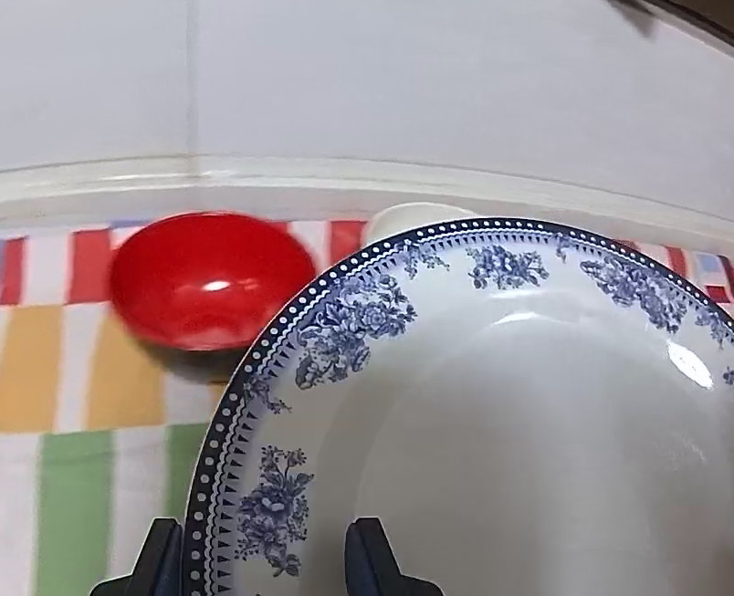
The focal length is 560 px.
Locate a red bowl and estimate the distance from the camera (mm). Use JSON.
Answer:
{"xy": [214, 287], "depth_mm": 345}

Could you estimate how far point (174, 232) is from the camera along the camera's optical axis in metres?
0.33

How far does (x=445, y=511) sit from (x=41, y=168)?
39.5 cm

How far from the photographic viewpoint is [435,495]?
13.4 cm

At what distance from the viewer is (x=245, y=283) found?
34.7cm

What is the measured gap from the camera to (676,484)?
152 millimetres

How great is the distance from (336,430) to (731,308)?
1.898 feet

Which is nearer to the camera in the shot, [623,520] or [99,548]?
[623,520]

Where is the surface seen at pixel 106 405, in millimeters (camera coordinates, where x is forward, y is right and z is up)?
(294, -149, -60)

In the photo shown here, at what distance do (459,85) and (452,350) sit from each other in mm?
320

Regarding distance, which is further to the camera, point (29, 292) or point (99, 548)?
point (29, 292)

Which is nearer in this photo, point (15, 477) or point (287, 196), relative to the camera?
point (15, 477)

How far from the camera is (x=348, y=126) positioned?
1.391 ft

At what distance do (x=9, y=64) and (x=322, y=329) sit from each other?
339mm

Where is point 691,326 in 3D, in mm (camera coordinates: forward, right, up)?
(180, 119, -5)

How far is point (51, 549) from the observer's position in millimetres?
221

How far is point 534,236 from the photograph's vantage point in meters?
0.19

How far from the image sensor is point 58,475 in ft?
0.83
